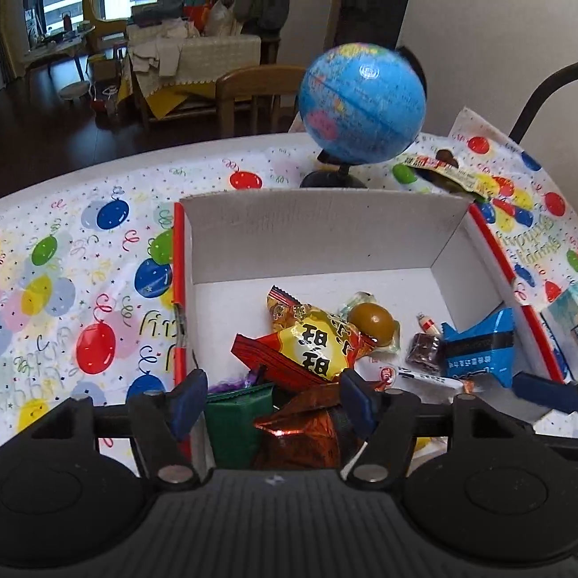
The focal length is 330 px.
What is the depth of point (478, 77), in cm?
58.9
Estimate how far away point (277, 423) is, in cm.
17.1
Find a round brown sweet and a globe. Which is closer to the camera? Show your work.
Round brown sweet: pixel (371, 319), depth ≈ 28.2 cm
Globe: pixel (362, 97), depth ≈ 24.8 cm
Compare the depths: 24.8 < 28.2
Closer: globe
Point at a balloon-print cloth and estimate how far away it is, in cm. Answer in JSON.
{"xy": [46, 290], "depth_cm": 29.5}
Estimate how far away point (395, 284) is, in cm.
34.2
